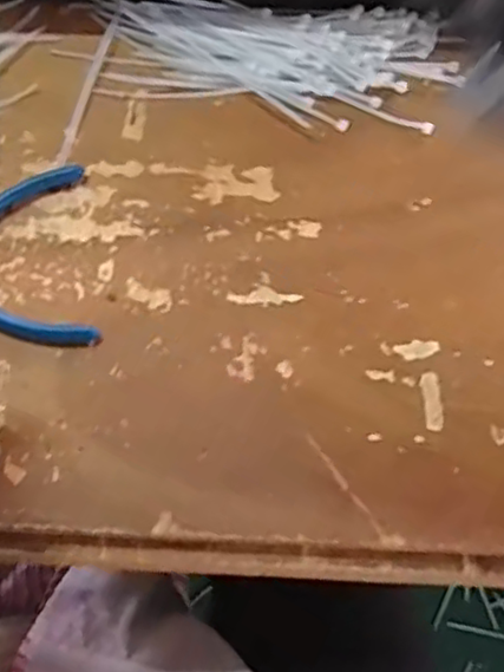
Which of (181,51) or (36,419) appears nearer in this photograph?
(36,419)

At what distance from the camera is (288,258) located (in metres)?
0.452

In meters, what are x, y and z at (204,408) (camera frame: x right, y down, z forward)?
(-0.028, 0.039, 0.420)

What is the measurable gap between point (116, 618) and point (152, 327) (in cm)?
22.8

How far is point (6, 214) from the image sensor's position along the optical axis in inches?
17.88

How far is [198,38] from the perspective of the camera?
50.1 centimetres

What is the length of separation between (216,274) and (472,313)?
0.498ft

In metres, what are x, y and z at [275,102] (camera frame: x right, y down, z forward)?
(0.015, -0.158, 0.488)

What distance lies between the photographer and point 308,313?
43.9 cm

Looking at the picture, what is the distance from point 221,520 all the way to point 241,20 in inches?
13.21

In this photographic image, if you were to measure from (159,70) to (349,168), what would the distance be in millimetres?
147

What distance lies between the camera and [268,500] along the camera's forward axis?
40.3 cm

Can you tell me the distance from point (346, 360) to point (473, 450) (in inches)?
3.25

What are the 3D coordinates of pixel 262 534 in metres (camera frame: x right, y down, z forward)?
(0.004, 0.103, 0.398)

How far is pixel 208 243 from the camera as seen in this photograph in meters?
0.455

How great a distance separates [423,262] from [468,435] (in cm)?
10.5

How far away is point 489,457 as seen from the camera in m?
0.413

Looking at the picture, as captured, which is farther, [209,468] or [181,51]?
[181,51]

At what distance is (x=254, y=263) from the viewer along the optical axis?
1.481 ft

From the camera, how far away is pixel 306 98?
489mm
